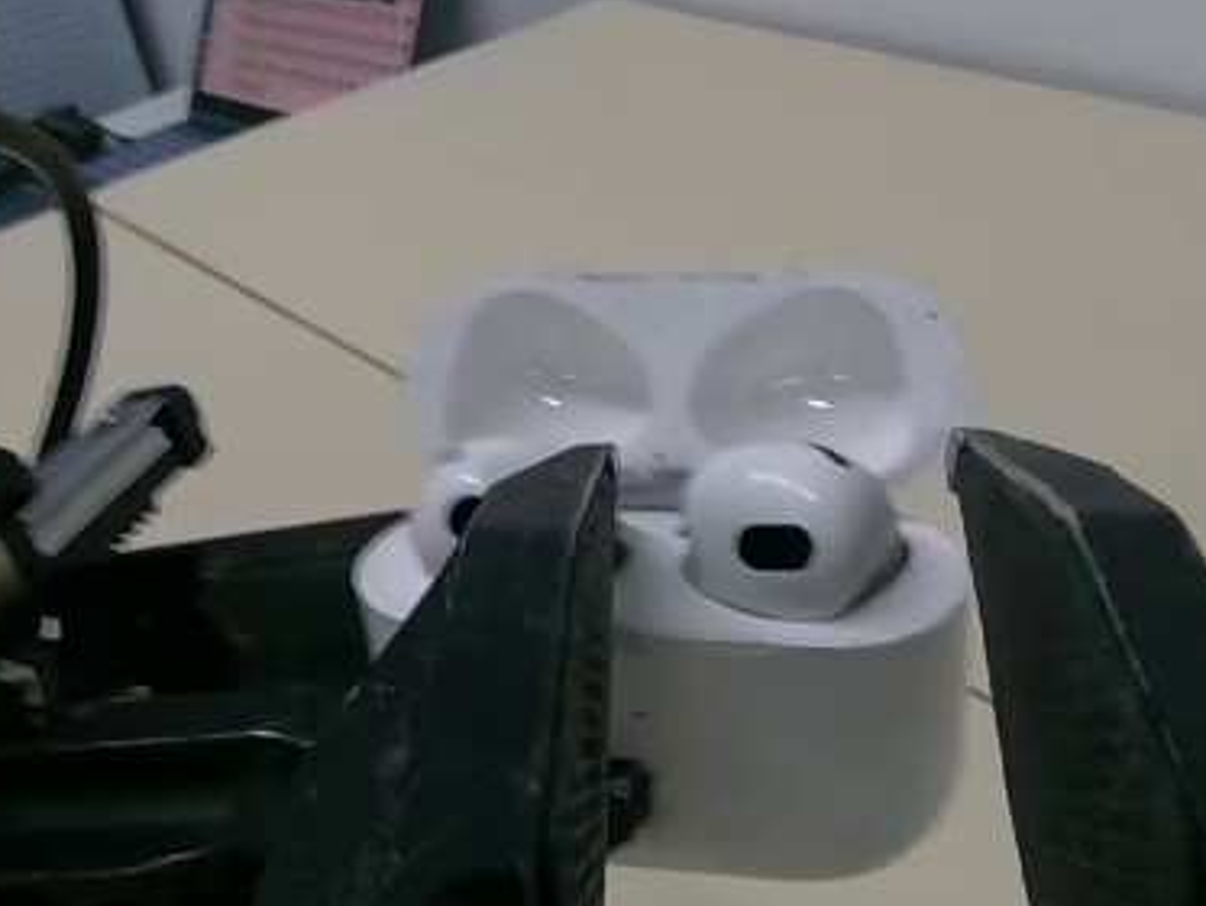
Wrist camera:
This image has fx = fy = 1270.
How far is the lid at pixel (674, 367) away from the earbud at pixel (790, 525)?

It's about 0.02 m.

